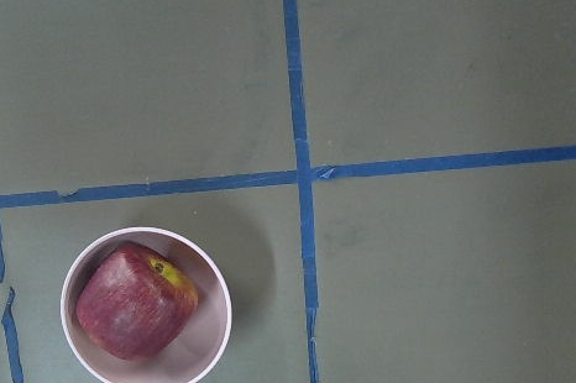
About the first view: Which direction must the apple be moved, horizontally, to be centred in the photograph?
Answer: right
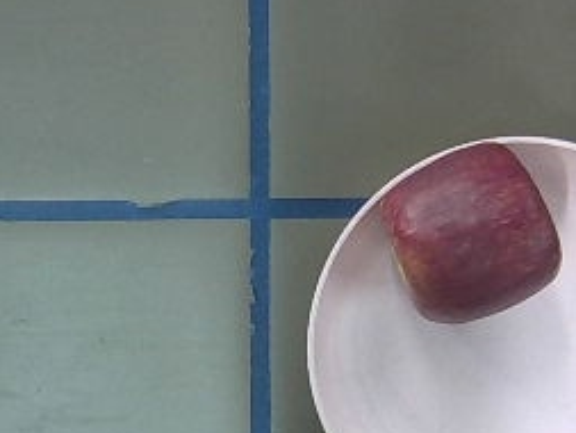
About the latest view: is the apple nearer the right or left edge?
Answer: right
